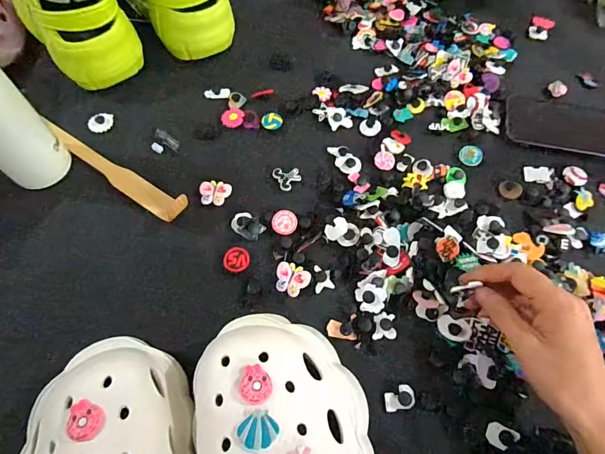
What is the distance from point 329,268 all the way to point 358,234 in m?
0.046

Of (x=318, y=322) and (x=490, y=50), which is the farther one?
(x=490, y=50)

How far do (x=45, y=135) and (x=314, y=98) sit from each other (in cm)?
30.6

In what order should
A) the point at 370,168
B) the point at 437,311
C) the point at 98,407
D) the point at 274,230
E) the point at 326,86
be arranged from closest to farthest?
the point at 98,407
the point at 437,311
the point at 274,230
the point at 370,168
the point at 326,86

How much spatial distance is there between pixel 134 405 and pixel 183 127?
32.3cm

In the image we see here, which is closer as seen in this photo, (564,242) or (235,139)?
(564,242)

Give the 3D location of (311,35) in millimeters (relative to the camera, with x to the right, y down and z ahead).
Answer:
(13, -273, 549)

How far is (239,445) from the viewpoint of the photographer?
24.0 cm

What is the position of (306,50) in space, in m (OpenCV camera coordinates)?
(0.006, -0.245, 0.535)

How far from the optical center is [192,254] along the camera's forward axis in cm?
38.9

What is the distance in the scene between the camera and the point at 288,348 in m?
0.284

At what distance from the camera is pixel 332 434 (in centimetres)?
25.7

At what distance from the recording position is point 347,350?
352mm

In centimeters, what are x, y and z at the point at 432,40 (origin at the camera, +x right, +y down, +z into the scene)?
(17.8, -25.5, 52.8)

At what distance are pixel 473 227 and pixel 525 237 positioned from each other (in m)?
0.052

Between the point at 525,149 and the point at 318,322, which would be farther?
the point at 525,149

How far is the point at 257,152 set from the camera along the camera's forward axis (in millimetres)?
450

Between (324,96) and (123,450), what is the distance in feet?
1.382

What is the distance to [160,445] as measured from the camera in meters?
0.254

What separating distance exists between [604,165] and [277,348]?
0.436m

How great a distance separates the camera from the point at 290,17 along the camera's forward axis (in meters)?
0.567

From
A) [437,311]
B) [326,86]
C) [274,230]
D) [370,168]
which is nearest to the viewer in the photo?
[437,311]

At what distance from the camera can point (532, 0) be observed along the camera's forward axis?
58.7 cm
